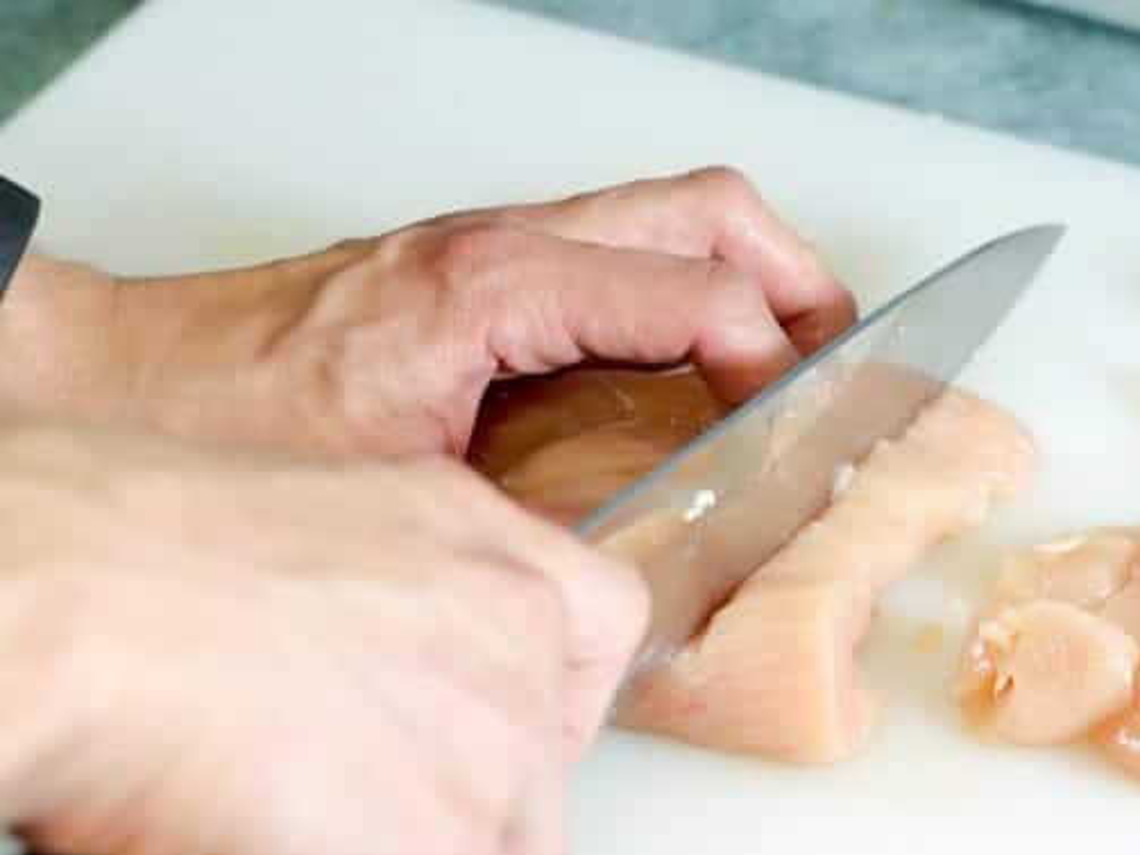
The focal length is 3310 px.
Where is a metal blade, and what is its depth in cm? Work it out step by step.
Position in the image: (805, 438)
Edge pixels: (628, 674), (1059, 225)
Span in the image = sqrt((1059 - 628)**2 + (674 - 225)**2) = 622 px
True span ~ 12.6 cm
Distance = focal length * true span / span in the image = 3310 * 12.6 / 622 = 67.1 cm
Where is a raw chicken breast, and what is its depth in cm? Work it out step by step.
Position in the image: (830, 595)
Edge pixels: (699, 745), (1002, 413)
Span in the image = sqrt((1002 - 699)**2 + (745 - 413)**2) = 449 px
True span ~ 8.9 cm
Distance = focal length * true span / span in the image = 3310 * 8.9 / 449 = 65.6 cm
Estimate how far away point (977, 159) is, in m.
0.789
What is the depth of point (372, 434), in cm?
65.6
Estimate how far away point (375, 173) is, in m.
0.785
